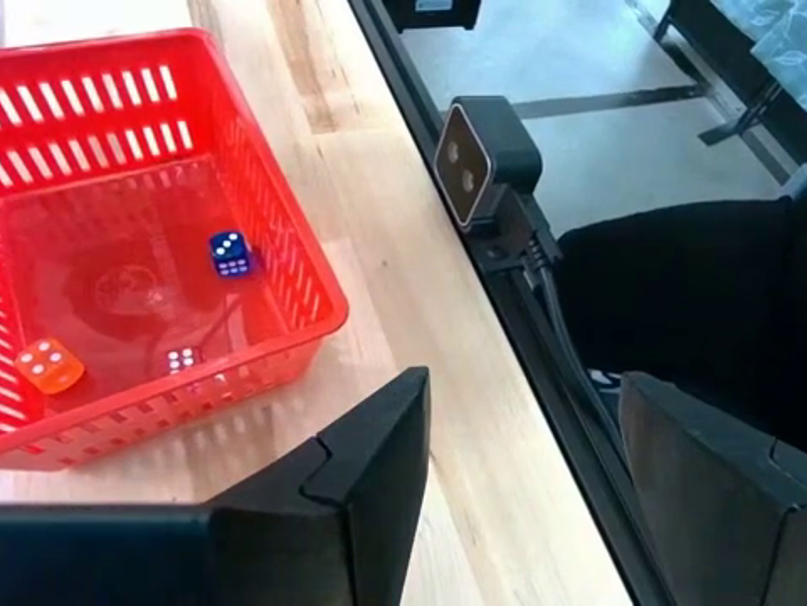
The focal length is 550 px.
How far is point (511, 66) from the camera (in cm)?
179.9
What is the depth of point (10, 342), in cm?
19.2
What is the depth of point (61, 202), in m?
0.231
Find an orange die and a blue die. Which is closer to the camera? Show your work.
Orange die: pixel (46, 366), depth ≈ 18.4 cm
Blue die: pixel (231, 253), depth ≈ 22.2 cm
Depths: 18.4 < 22.2
Closer to the camera: orange die
